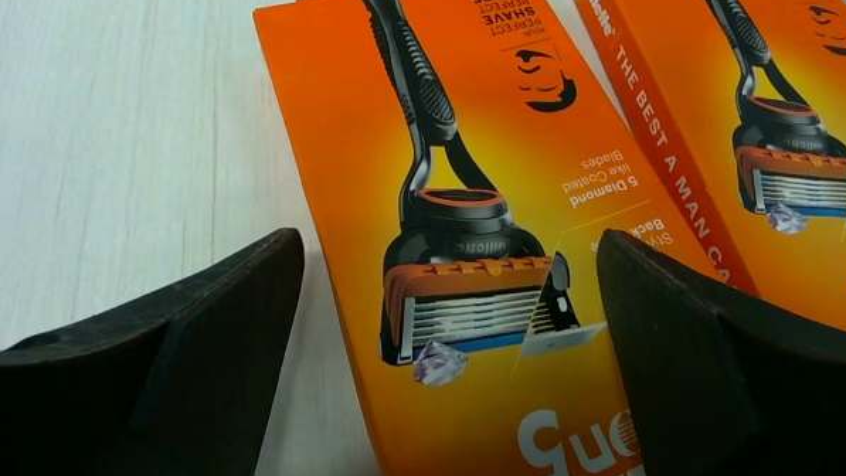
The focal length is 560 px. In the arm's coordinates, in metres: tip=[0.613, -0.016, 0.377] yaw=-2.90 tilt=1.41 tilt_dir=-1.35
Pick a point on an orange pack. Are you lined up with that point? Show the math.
Orange pack: pixel (468, 156)
Where the gripper would land if lowered vertically: (439, 231)
Gap right in the picture ≈ 0.007 m
Gap up in the picture ≈ 0.020 m
Picture right, in the arm's axes = (cos(yaw), sin(yaw)) = (cos(-2.90), sin(-2.90)) = (-0.971, -0.239)
Picture up, in the arm's axes = (-sin(yaw), cos(yaw)) = (0.239, -0.971)
Move = gap right · picture right + gap up · picture up = 0.007 · (-0.971, -0.239) + 0.020 · (0.239, -0.971) = (-0.002, -0.021) m
New position = tip + move = (0.613, -0.016) + (-0.002, -0.021) = (0.611, -0.037) m
Distance to move = √((-0.002)² + (-0.021)²) = 0.021 m
Lined up (within 0.02 m)? 0.021 ≥ 0.02, so no
